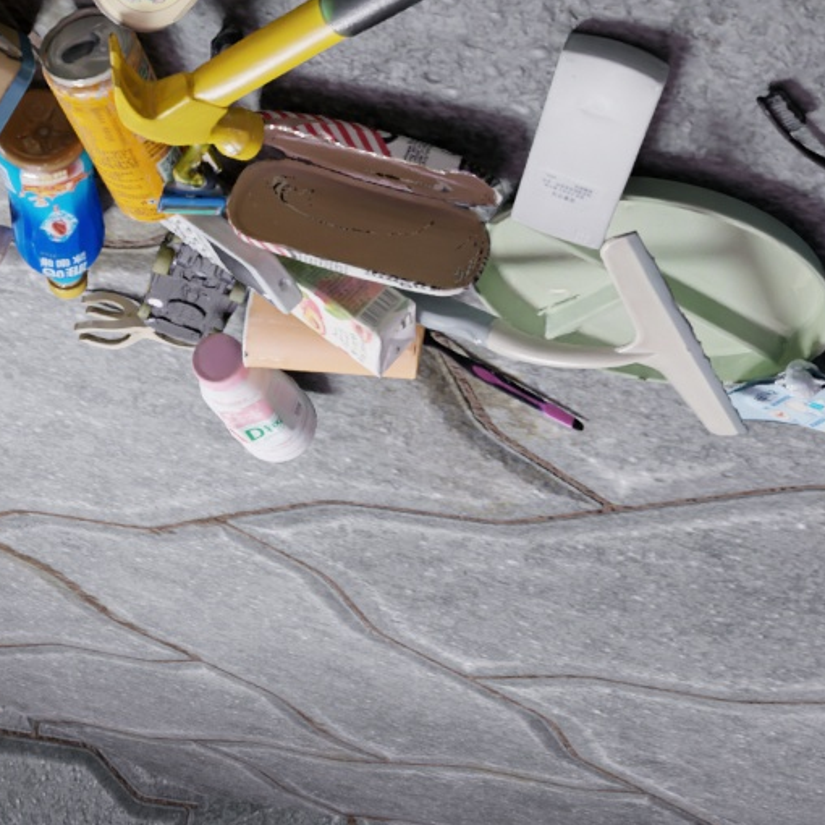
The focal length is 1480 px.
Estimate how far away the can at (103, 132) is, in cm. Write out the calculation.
Opposite edges: (56, 23), (164, 217)
Physical size: about 13.4 cm
Apparent size = sqrt((164 - 56)^2 + (217 - 23)^2) = 222 px
Distance from the camera = focal length * physical size / apparent size = 1480 * 13.4 / 222 = 89.3 cm
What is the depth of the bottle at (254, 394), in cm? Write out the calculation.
Opposite edges: (198, 343), (306, 450)
Physical size: about 11.9 cm
Apparent size = sqrt((306 - 198)^2 + (450 - 343)^2) = 152 px
Distance from the camera = focal length * physical size / apparent size = 1480 * 11.9 / 152 = 115.9 cm
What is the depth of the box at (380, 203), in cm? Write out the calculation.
Opposite edges: (238, 174), (490, 249)
Physical size: about 15.7 cm
Apparent size = sqrt((490 - 238)^2 + (249 - 174)^2) = 263 px
Distance from the camera = focal length * physical size / apparent size = 1480 * 15.7 / 263 = 88.3 cm
